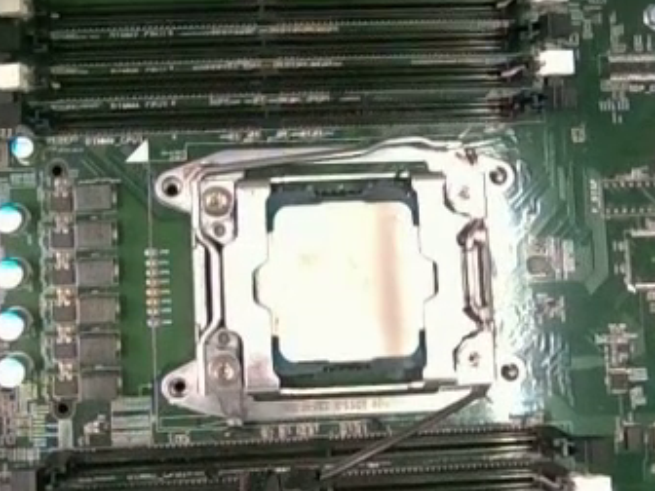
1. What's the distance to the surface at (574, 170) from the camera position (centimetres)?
around 23.7 centimetres
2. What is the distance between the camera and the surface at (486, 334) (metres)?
around 0.226 metres
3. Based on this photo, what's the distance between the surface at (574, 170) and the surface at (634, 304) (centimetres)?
around 4.3 centimetres
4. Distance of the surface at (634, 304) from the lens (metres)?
around 0.240 metres
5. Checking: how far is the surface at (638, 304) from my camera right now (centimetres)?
around 24.0 centimetres
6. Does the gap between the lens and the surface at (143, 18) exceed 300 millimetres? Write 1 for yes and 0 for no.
0
